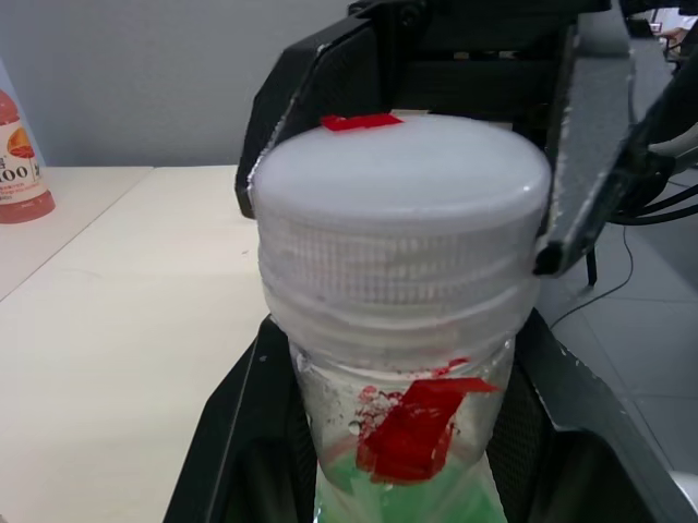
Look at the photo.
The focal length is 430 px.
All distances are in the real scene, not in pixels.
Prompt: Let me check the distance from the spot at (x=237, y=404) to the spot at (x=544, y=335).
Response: 49 mm

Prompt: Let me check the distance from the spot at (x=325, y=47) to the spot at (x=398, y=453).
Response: 69 mm

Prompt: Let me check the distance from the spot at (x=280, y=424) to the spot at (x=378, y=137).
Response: 42 mm

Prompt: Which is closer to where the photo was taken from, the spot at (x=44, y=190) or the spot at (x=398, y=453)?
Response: the spot at (x=398, y=453)

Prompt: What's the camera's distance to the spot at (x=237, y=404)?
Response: 61 mm

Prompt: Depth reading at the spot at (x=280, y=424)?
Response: 57 mm

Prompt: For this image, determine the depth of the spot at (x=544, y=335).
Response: 69 mm

